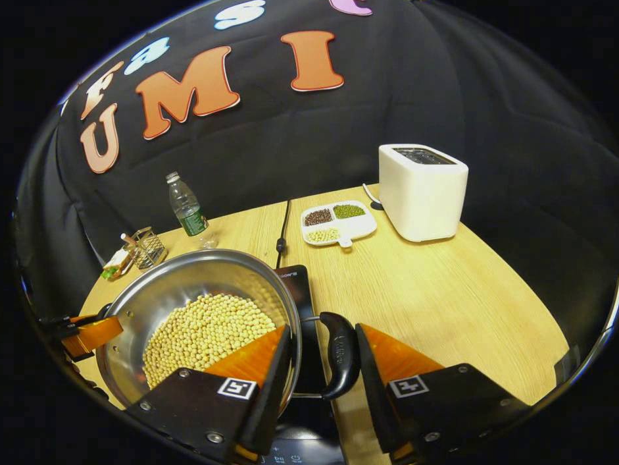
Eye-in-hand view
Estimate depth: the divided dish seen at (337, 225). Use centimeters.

43.3 centimeters

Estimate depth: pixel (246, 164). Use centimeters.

61.5 centimeters

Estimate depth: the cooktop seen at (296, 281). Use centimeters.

27.9 centimeters

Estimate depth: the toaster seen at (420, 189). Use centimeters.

27.7 centimeters

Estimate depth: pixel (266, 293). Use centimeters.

20.8 centimeters

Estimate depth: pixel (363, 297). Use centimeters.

28.4 centimeters

